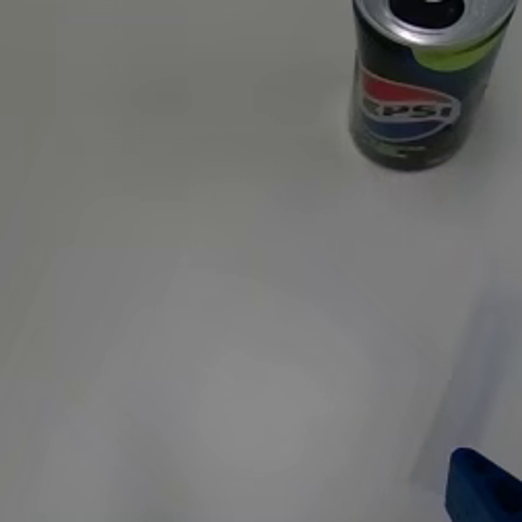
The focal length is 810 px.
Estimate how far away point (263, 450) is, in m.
0.323
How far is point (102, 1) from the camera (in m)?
0.403
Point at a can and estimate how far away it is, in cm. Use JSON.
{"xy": [432, 42], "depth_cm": 25.1}
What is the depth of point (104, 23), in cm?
39.9
